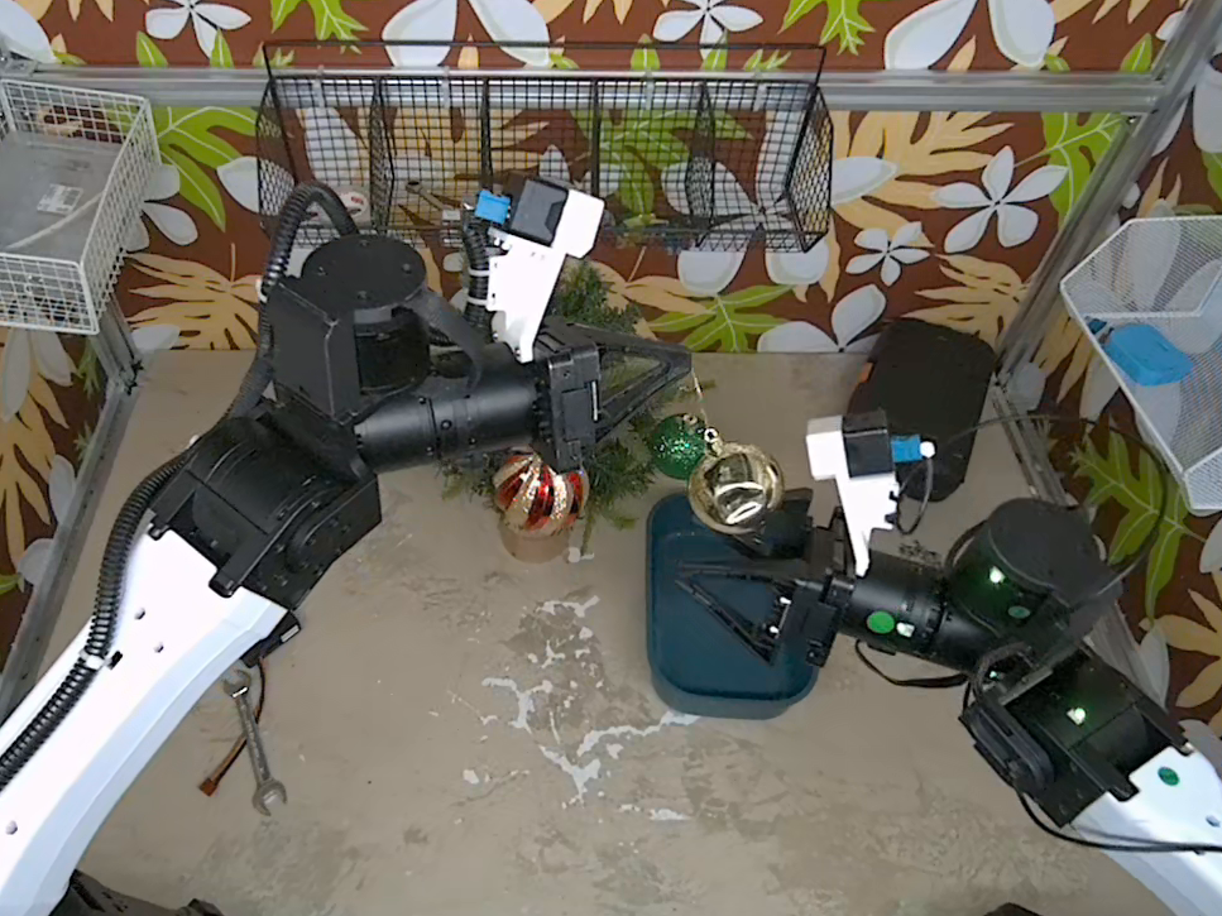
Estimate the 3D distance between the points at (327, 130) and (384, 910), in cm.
76.5
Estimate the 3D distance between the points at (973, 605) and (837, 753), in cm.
44.7
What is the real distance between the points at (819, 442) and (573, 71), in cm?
57.0
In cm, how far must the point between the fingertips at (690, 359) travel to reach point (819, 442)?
9.4
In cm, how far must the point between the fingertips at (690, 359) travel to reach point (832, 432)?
9.6
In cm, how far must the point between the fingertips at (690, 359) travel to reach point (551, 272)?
10.4
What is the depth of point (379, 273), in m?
0.417
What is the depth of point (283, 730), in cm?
92.4
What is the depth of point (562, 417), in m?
0.466
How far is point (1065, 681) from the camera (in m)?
0.532
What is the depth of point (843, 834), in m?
0.858
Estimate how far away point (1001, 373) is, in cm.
126.0
